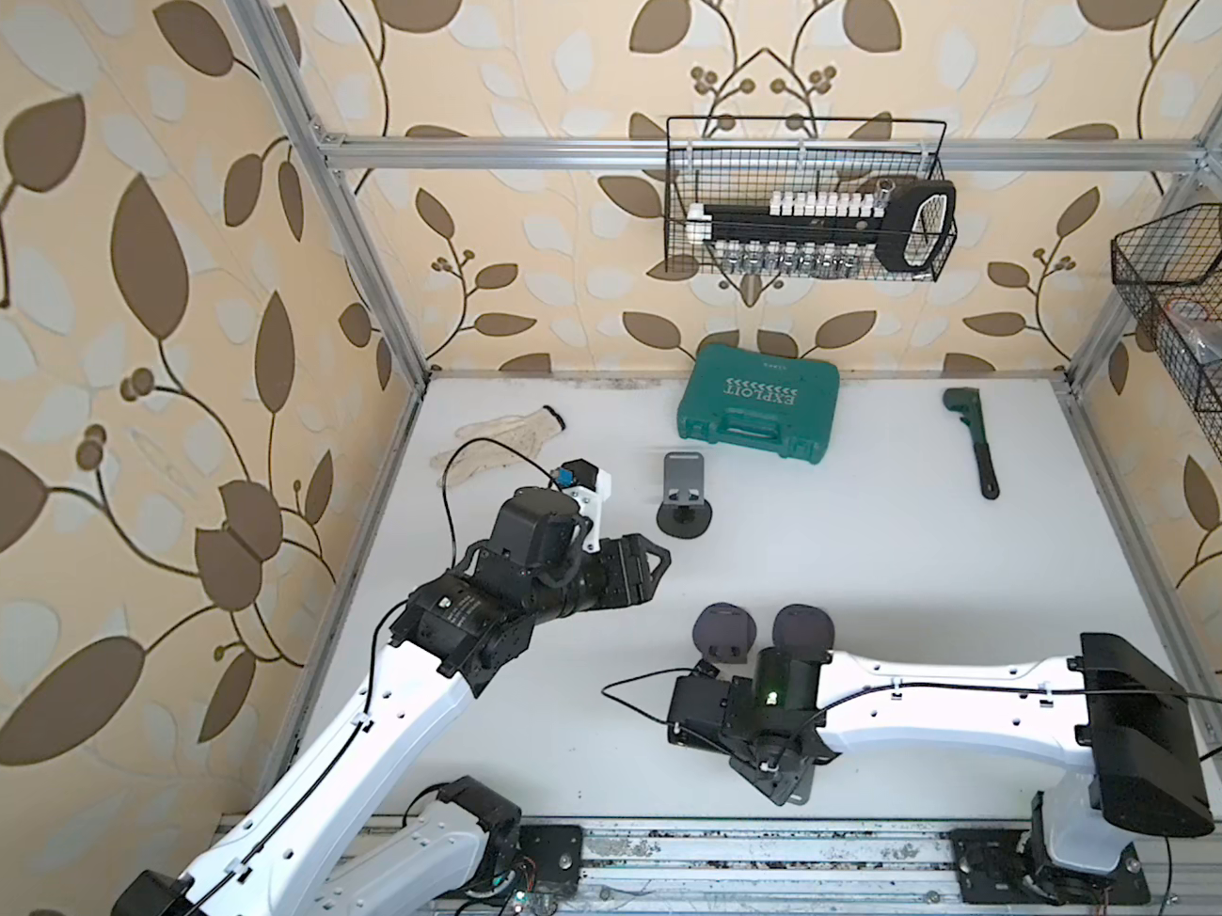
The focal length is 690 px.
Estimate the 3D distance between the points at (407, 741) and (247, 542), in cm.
50.1
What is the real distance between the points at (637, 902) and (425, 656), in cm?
43.5
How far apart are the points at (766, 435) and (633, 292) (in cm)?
31.8
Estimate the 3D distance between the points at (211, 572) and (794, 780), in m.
0.655
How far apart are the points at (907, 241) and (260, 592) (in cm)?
91.3
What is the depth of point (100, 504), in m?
0.628
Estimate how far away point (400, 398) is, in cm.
125.9
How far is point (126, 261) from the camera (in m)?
0.642
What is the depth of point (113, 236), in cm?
63.7
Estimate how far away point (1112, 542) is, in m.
1.024
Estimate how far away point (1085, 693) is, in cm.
44.2
